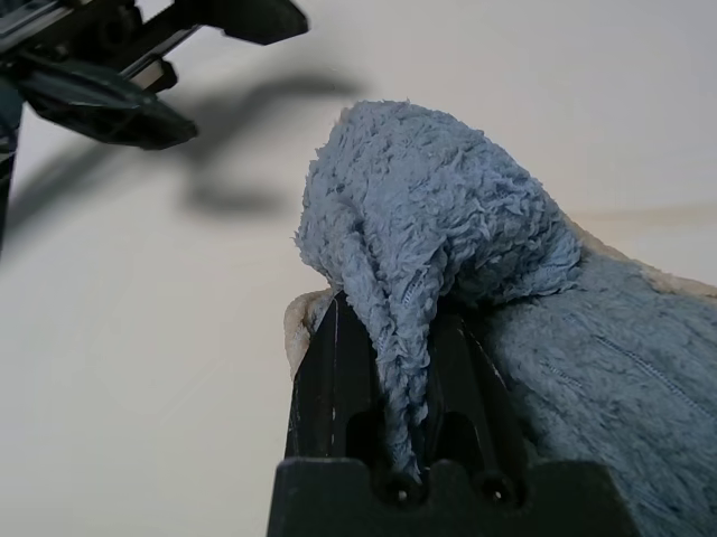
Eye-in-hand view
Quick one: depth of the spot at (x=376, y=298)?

3.4 in.

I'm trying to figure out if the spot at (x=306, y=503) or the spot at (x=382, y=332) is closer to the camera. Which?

The spot at (x=306, y=503).

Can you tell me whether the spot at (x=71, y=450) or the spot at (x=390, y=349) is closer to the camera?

The spot at (x=390, y=349).

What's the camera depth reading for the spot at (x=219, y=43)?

11.8 in.

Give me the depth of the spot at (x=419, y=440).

3.1 in.

